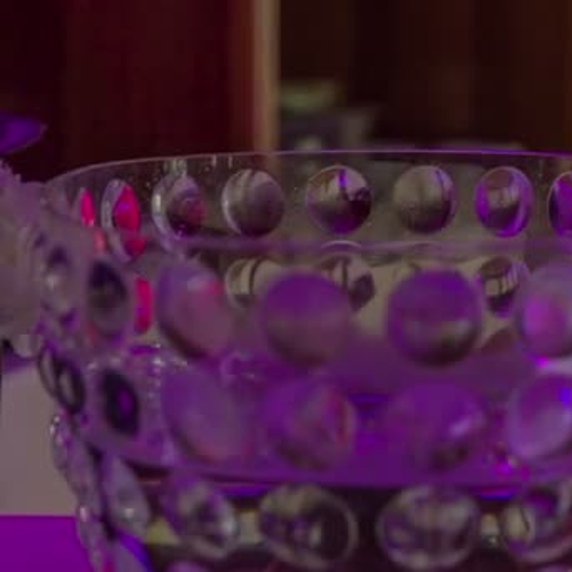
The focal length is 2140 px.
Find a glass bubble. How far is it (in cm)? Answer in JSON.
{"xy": [435, 425], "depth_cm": 87.7}
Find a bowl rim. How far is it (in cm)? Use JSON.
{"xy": [490, 243], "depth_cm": 86.9}
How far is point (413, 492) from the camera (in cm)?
88.6
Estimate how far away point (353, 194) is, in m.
1.181
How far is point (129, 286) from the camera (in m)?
0.899
